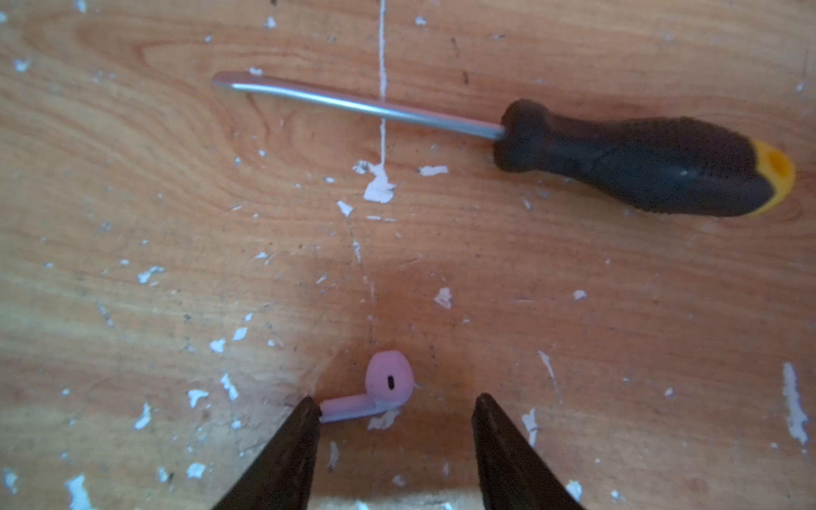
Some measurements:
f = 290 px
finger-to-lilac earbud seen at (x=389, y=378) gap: 0.4 inches.
